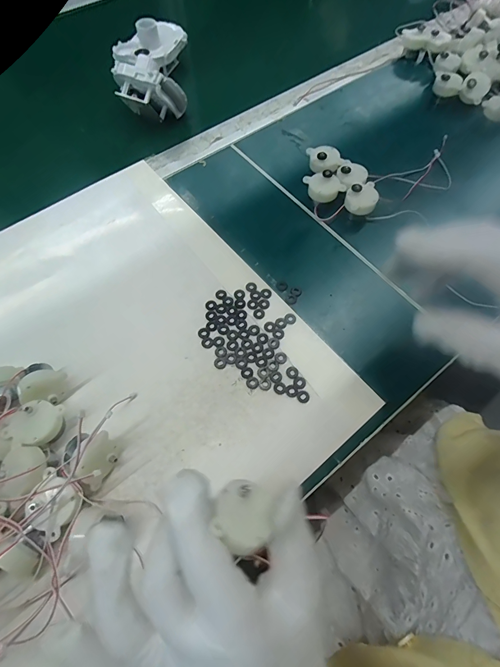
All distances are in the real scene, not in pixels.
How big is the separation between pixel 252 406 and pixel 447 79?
1.550 feet

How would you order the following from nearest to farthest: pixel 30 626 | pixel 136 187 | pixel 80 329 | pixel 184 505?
pixel 184 505 → pixel 30 626 → pixel 80 329 → pixel 136 187

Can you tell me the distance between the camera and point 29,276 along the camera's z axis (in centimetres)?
33.2

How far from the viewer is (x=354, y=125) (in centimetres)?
42.5

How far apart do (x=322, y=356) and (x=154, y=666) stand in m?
0.224

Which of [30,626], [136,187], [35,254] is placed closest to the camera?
[30,626]

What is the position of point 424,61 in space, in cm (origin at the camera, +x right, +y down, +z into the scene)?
(25.5, -39.7, 48.7)

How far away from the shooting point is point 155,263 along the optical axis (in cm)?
33.8

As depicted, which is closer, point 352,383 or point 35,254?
point 352,383

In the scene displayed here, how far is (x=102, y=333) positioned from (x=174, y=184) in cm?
19.4

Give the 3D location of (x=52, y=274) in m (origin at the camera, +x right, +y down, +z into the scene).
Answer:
(-0.198, -0.059, 0.335)

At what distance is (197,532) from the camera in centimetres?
15.1

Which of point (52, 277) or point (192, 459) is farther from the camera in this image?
point (52, 277)

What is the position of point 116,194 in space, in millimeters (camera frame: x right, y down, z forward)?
(-151, -157, 379)

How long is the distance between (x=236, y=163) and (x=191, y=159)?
54mm

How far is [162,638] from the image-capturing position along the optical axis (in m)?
0.147

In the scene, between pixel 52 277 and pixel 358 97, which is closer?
pixel 52 277

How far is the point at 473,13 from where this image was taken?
49.9cm

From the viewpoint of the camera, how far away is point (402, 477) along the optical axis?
0.319 m

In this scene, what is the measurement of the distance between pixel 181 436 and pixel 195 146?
34.7cm

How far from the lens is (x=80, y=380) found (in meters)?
0.287

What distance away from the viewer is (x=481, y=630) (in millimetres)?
189

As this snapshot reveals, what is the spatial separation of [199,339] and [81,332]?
0.110 m
